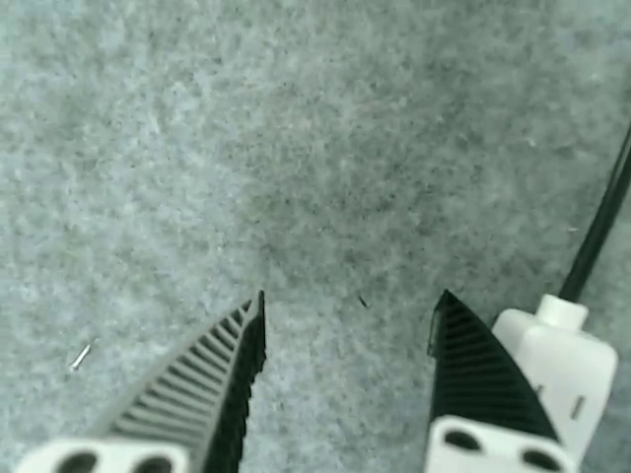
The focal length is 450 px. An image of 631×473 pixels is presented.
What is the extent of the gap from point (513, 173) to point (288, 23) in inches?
2.54

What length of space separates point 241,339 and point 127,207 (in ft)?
0.149

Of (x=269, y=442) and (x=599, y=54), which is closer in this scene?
(x=599, y=54)

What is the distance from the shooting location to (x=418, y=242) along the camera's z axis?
0.373 feet

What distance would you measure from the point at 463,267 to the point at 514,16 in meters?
0.060

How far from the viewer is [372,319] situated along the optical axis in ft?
0.388

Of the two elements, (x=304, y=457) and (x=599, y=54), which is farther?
(x=304, y=457)

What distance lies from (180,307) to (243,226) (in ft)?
0.090

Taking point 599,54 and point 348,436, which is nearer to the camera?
point 599,54

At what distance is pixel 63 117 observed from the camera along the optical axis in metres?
0.108

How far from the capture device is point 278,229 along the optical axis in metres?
0.113

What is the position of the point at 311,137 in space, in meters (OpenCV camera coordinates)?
(0.001, -0.023, 0.108)

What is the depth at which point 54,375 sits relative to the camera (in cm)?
12.2

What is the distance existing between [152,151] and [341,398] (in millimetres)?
82

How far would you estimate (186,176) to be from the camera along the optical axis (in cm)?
11.0

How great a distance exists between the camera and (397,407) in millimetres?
125

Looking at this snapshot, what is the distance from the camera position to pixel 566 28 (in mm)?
103

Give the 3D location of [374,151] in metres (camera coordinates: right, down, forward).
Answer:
(0.016, -0.020, 0.108)

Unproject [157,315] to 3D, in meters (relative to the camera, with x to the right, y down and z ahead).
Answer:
(-0.039, 0.022, 0.118)

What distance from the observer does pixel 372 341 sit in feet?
0.393
